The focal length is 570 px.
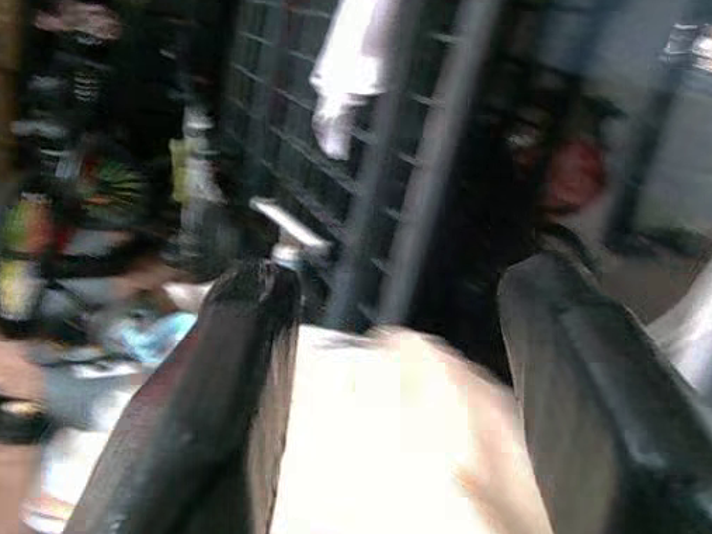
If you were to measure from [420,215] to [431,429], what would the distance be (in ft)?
2.719

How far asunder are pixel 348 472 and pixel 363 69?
3.544ft

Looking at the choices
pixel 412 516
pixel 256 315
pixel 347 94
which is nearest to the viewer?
pixel 256 315

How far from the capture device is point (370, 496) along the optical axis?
11.88 inches

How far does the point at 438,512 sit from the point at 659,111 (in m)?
0.835

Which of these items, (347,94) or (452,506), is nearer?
(452,506)

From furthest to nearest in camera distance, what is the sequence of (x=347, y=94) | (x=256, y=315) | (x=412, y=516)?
(x=347, y=94)
(x=412, y=516)
(x=256, y=315)

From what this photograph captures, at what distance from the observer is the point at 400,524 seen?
0.945 ft

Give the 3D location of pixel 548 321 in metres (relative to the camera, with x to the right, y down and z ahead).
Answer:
(0.026, 0.007, 0.078)

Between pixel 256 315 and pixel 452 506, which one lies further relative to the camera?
pixel 452 506

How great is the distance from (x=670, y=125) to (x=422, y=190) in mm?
446

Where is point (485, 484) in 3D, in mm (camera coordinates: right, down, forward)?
(69, 115, 307)

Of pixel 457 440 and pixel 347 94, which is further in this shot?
pixel 347 94

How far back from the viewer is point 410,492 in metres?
0.298

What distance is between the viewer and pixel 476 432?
33.4 cm

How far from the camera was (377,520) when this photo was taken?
293 mm

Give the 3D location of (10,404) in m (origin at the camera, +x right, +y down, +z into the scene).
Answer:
(-0.679, 0.268, 1.124)

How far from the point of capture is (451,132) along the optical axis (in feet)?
3.487

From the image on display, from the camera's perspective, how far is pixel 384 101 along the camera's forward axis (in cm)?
120.2

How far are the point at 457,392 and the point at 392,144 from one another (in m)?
0.913

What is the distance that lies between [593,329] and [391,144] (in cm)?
116.5

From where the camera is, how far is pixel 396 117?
1.184 m

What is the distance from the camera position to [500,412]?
361mm
